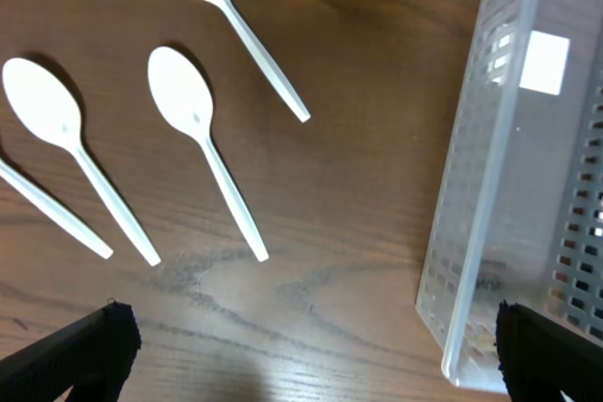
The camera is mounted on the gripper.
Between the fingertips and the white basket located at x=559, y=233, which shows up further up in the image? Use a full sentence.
In the image, the white basket located at x=559, y=233 appears further up.
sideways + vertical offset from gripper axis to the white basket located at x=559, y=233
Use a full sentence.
The in-plane displacement from the gripper axis to the white basket located at x=559, y=233 amounts to 19.9 cm to the right and 9.6 cm down.
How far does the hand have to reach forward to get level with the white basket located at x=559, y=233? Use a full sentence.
Along the tool axis, the white basket located at x=559, y=233 sits beyond the tool tip by 19.0 cm.
